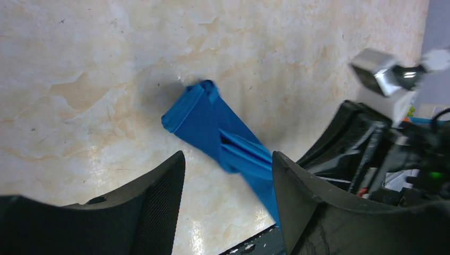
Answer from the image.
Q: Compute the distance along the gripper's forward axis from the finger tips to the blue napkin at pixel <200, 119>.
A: about 0.081 metres
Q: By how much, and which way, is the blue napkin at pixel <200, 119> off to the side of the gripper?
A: left 0.030 metres
